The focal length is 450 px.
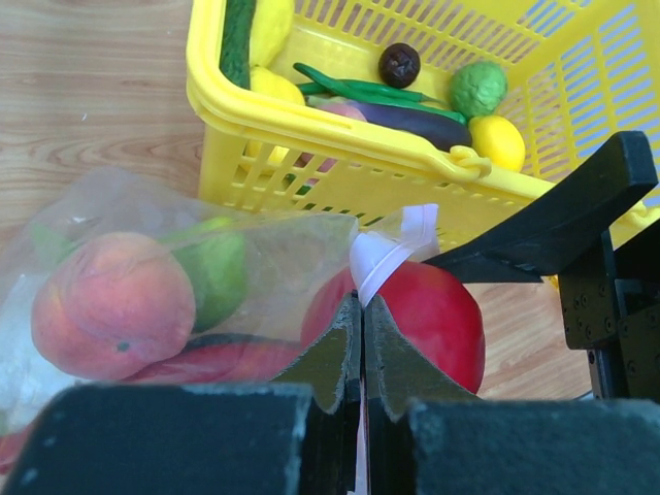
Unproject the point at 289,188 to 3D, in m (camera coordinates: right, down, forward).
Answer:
(-0.027, -0.041, 0.310)

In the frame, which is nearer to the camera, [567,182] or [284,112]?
[567,182]

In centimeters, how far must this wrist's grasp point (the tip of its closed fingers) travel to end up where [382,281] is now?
2.1

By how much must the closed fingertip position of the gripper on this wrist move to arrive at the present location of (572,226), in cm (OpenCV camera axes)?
(8.1, -2.7, 1.3)

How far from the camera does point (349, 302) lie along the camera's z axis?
0.133 m

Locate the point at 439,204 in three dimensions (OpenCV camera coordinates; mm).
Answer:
(75, -29, 298)

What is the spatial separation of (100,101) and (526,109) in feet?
1.603

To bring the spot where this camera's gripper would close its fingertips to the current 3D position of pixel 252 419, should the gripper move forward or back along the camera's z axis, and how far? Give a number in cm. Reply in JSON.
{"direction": "back", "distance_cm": 11.6}

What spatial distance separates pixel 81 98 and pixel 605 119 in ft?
1.711

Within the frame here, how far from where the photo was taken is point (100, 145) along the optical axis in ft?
1.319

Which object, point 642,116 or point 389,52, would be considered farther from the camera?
point 389,52

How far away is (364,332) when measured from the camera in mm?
111

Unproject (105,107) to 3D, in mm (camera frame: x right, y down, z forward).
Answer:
(-198, -124, 413)

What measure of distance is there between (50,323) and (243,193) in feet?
0.464

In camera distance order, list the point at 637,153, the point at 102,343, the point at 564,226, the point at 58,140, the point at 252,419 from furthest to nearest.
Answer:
the point at 58,140
the point at 102,343
the point at 564,226
the point at 637,153
the point at 252,419

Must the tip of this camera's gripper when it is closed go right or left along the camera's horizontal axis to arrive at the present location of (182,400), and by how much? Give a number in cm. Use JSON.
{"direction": "left", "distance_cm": 2.3}

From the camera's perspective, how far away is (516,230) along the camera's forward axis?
0.178m

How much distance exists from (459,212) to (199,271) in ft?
0.583

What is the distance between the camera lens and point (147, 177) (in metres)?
0.412

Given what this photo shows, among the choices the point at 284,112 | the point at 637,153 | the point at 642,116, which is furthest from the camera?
the point at 642,116

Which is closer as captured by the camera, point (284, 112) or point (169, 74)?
point (284, 112)

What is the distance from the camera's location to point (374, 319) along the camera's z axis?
118 millimetres

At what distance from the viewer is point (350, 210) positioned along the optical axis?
334 millimetres

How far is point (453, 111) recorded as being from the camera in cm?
56.4

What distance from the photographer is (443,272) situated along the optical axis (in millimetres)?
179

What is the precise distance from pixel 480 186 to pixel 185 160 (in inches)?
11.27

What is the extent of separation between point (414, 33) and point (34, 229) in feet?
1.431
